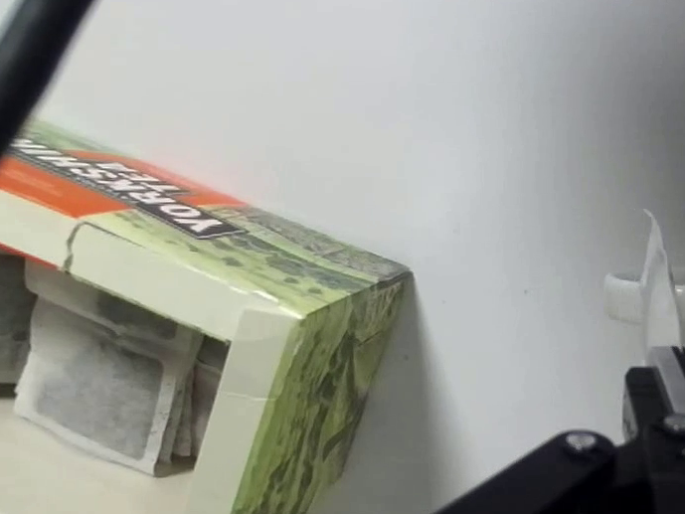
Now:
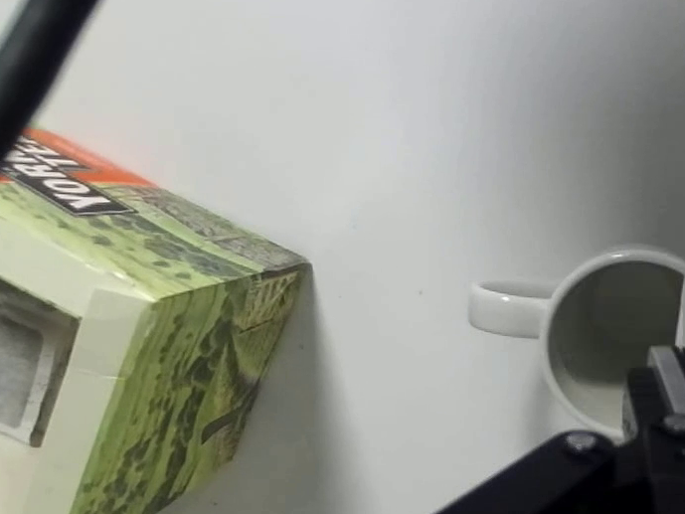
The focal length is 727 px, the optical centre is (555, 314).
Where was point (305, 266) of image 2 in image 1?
[408, 275]
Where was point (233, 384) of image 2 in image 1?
[348, 399]
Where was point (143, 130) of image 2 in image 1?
[237, 151]
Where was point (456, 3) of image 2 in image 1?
out of view
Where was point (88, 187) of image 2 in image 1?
[198, 210]
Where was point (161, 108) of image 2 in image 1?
[254, 127]
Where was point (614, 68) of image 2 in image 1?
out of view
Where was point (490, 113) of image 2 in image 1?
[591, 105]
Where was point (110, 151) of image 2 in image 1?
[204, 175]
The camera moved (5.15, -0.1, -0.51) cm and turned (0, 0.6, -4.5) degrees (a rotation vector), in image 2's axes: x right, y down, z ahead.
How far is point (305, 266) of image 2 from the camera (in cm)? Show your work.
In image 1: (408, 275)
Lens distortion: small
With the camera's turn undone = (408, 275) rotated by (0, -0.6, 4.5) degrees = (404, 263)
Shift in x = 404 - 305 = 99 px
Pixels from centre = 404 - 555 = -151 px
Depth = (focal length × move right - pixels from centre × move ahead) / shift = (727 × 5.15 - (-151) × (-0.51)) / 99 = (3744.05 - 77.01) / 99 = 3667.04 / 99 = 37.0 cm
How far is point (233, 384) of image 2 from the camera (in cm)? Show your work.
In image 1: (348, 399)
Lens distortion: small
With the camera's turn undone = (348, 399) rotated by (0, -0.6, 4.5) degrees = (334, 382)
Shift in x = 334 - 233 = 101 px
Pixels from centre = 334 - 555 = -221 px
Depth = (focal length × move right - pixels from centre × move ahead) / shift = (727 × 5.15 - (-221) × (-0.51)) / 101 = (3744.05 - 112.71) / 101 = 3631.34 / 101 = 36.0 cm
